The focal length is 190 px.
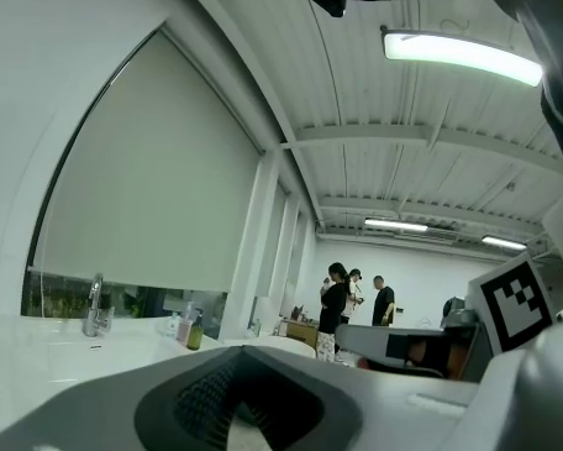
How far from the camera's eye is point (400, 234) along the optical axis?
413.2 cm

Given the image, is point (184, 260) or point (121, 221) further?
point (184, 260)

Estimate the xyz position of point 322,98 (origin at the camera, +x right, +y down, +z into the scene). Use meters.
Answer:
(0.458, -1.293, 1.784)

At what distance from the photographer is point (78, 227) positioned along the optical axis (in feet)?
1.661

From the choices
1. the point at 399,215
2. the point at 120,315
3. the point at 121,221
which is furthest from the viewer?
the point at 399,215

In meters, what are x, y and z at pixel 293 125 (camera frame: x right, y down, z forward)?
(0.171, -1.197, 2.177)

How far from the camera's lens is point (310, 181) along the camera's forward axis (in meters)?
2.889

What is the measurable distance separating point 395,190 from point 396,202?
335 mm

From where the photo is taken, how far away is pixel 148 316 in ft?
2.998

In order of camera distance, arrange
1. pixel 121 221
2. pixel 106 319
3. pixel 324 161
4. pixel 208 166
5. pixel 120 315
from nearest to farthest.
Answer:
pixel 106 319, pixel 121 221, pixel 120 315, pixel 208 166, pixel 324 161

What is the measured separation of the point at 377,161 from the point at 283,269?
2.027 metres

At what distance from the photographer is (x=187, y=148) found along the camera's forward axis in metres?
1.110

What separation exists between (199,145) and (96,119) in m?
0.711

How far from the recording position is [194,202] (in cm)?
119.9

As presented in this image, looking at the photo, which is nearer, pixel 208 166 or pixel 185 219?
pixel 185 219

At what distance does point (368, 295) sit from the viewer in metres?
4.085

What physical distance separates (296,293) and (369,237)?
226.0 cm

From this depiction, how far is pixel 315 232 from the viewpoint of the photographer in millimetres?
4596

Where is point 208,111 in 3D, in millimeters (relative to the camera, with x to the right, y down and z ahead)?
(-522, -900, 1281)

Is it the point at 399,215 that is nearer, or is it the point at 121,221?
the point at 121,221

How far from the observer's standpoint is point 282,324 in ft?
7.532

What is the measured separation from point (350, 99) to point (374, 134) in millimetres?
425

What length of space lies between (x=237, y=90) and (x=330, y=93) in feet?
2.952
